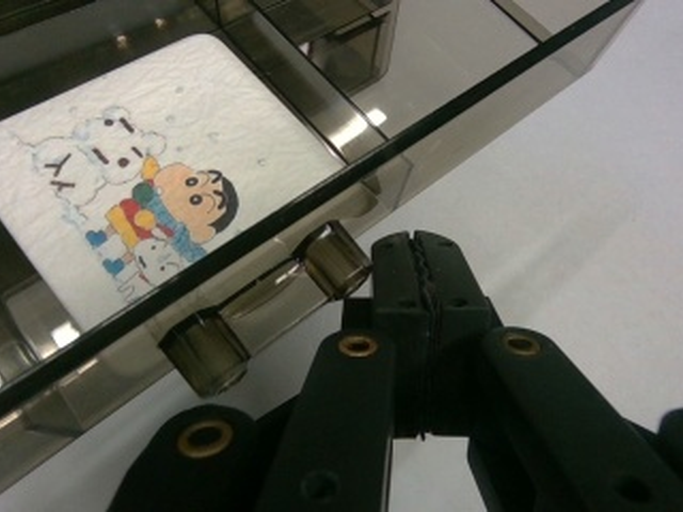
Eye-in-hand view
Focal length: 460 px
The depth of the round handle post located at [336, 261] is 8 cm.
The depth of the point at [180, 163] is 9 cm.
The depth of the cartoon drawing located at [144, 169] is 9 cm.
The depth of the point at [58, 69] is 11 cm.
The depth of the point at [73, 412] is 7 cm.
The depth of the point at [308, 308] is 8 cm.
